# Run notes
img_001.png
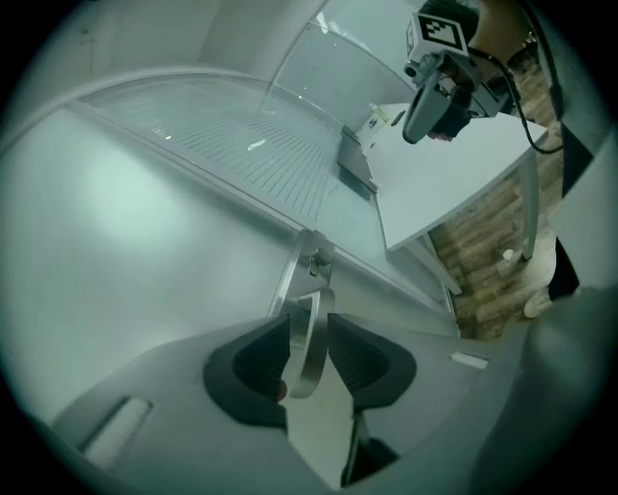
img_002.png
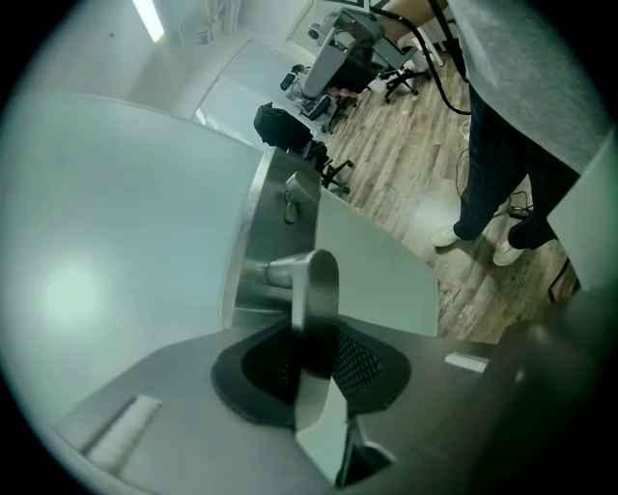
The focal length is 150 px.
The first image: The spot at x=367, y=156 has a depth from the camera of ninety-one centimetres.
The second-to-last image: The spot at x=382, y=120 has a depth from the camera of ninety-seven centimetres.
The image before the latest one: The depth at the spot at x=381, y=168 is sixty-five centimetres.
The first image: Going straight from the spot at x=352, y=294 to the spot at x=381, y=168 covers sixty-eight centimetres.
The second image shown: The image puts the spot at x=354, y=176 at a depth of one hundred thirty-seven centimetres.
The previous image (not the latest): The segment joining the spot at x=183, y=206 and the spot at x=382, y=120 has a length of one hundred fifty-three centimetres.
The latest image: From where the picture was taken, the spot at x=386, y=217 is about ninety-seven centimetres away.
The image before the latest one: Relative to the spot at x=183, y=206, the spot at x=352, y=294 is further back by eight centimetres.
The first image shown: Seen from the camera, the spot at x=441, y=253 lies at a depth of seventy-four centimetres.
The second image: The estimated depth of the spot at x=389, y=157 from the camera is one hundred five centimetres.
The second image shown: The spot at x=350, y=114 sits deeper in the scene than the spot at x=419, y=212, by ninety-three centimetres.
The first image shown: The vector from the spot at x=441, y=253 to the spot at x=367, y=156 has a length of eighty-three centimetres.
